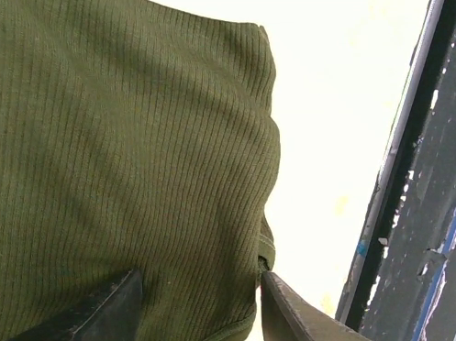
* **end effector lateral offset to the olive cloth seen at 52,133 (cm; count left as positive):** +4.2
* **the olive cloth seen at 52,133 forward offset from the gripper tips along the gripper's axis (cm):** 1.4
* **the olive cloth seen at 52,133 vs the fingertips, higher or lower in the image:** higher
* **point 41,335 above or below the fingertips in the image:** below
